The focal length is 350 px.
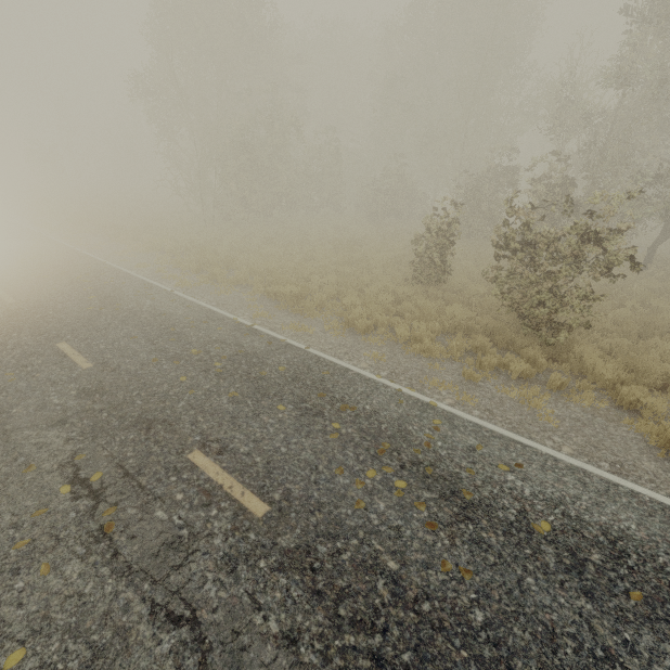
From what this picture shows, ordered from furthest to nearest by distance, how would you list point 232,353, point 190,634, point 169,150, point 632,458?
point 169,150
point 232,353
point 632,458
point 190,634

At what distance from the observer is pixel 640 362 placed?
25.2 feet

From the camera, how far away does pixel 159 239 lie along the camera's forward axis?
15.9 meters

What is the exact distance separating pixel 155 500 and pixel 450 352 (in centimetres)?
676

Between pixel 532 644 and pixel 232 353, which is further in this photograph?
pixel 232 353

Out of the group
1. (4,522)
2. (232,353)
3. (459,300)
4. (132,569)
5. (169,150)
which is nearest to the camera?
(132,569)

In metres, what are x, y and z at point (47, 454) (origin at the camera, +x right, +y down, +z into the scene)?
(-4.01, 1.67, 4.77)

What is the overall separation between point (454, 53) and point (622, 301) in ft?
78.2

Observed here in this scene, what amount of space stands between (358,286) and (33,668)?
1104cm

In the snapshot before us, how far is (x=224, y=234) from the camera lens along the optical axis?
1995 cm

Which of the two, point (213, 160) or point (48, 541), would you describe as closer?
point (48, 541)

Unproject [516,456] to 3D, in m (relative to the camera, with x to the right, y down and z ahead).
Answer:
(2.77, 1.86, 5.30)

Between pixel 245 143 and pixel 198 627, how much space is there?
23.5 metres

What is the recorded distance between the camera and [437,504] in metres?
4.38

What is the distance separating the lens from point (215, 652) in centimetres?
294

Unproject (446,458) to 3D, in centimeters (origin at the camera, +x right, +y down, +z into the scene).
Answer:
(165, 183, 515)

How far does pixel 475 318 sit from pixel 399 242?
323 inches

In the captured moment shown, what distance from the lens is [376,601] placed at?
3.35 meters

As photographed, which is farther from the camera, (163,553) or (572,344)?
(572,344)

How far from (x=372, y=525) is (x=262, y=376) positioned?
11.8 feet

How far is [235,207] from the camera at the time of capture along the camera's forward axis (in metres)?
21.1

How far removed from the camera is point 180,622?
3118mm
